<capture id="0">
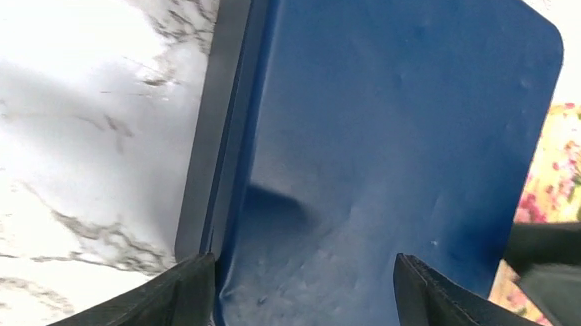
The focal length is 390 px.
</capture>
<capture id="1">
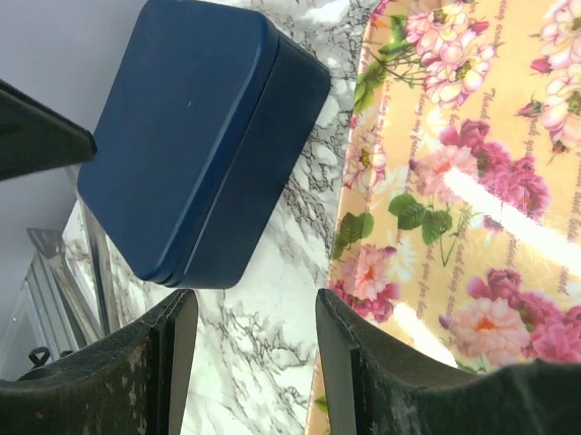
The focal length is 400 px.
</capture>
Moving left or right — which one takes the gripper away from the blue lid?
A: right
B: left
A: right

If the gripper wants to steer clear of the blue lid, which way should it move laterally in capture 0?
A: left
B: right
A: left

